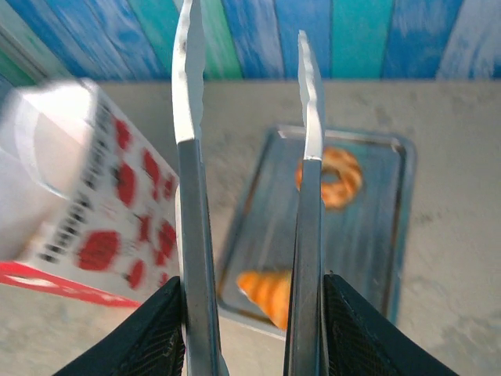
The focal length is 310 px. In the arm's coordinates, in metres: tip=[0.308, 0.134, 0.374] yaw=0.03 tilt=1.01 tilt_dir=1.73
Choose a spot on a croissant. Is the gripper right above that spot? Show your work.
Croissant: pixel (267, 289)
Spot straight below the gripper: (312, 343)
Offset right in the picture ≈ -0.052 m
Offset up in the picture ≈ 0.064 m
Picture right, in the arm's axes = (cos(yaw), sin(yaw)) = (cos(0.03), sin(0.03)) = (1.000, 0.030)
Picture up, in the arm's axes = (-sin(yaw), cos(yaw)) = (-0.030, 1.000)
Move = offset right · picture right + offset up · picture up = -0.052 · (1.000, 0.030) + 0.064 · (-0.030, 1.000) = (-0.054, 0.062) m
Goal = tip + move = (0.308, 0.134) + (-0.054, 0.062) = (0.254, 0.196) m
Length of the move = √((-0.054)² + 0.062²) = 0.082 m
Lined up (within 0.02 m)? 0.082 ≥ 0.02, so no
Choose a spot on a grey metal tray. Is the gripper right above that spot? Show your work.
Grey metal tray: pixel (364, 234)
Spot straight below the gripper: (312, 343)
Offset right in the picture ≈ 0.089 m
Offset up in the picture ≈ 0.144 m
Picture right, in the arm's axes = (cos(yaw), sin(yaw)) = (cos(0.03), sin(0.03)) = (1.000, 0.030)
Picture up, in the arm's axes = (-sin(yaw), cos(yaw)) = (-0.030, 1.000)
Move = offset right · picture right + offset up · picture up = 0.089 · (1.000, 0.030) + 0.144 · (-0.030, 1.000) = (0.085, 0.147) m
Goal = tip + move = (0.308, 0.134) + (0.085, 0.147) = (0.393, 0.281) m
Length of the move = √(0.085² + 0.147²) = 0.170 m
Lined up (within 0.02 m)? 0.170 ≥ 0.02, so no
